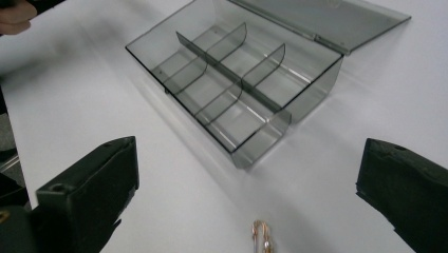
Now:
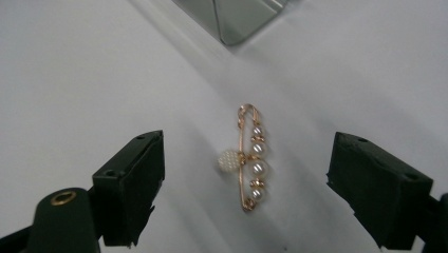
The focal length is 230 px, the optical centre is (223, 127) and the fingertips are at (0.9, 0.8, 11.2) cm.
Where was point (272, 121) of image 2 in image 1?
[280, 232]
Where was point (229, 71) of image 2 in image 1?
[244, 186]
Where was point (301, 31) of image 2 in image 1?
[299, 151]
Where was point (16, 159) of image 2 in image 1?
out of view
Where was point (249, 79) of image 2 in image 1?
[260, 195]
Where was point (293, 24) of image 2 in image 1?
[292, 145]
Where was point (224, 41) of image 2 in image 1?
[240, 162]
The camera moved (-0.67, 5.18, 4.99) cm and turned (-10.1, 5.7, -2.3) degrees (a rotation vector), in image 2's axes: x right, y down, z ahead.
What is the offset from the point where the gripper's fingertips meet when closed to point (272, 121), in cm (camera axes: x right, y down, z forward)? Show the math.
In image 1: (280, 232)
Lens distortion: small
Without the rotation = (280, 232) rotated by (10.1, -5.7, 2.3) degrees = (250, 186)
Parallax in y = 186 − 121 = 65 px
Pixels from centre = 186 − 127 = 59 px
Depth = (focal length × move down − pixels from centre × move ahead) ÷ parallax = (230 × 5.18 − 59 × 4.99) ÷ 65 = (1191.4 − 294.41) ÷ 65 = 896.99 ÷ 65 = 13.8 cm
Right of the camera = (x − centre x) × depth ÷ focal length = (272 − 223) × 13.8 ÷ 230 = 2.9 cm
Down from the camera = (y − centre y) × depth ÷ focal length = (121 − 127) × 13.8 ÷ 230 = -0.4 cm
From the fingertips = (right, down, depth) − fingertips = (2.9, -0.4, 13.8) − (0.9, 0.8, 11.2) = (2.0, -1.2, 2.6) cm
Between the fingers? no
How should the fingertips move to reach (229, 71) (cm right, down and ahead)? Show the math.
In image 1: (244, 186)
Lens distortion: small
Without the rotation = (244, 186) rotated by (10.1, -5.7, 2.3) degrees = (219, 144)
Parallax in y = 144 − 71 = 73 px
Pixels from centre = 144 − 127 = 17 px
Depth = (focal length × move down − pixels from centre × move ahead) ÷ parallax = (230 × 5.18 − 17 × 4.99) ÷ 73 = (1191.4 − 84.83) ÷ 73 = 1106.57 ÷ 73 = 15.2 cm
Right of the camera = (x − centre x) × depth ÷ focal length = (229 − 223) × 15.2 ÷ 230 = 0.4 cm
Down from the camera = (y − centre y) × depth ÷ focal length = (71 − 127) × 15.2 ÷ 230 = -3.7 cm
From the fingertips = (right, down, depth) − fingertips = (0.4, -3.7, 15.2) − (0.9, 0.8, 11.2) = (-0.5, -4.5, 4.0) cm
Between the fingers? no
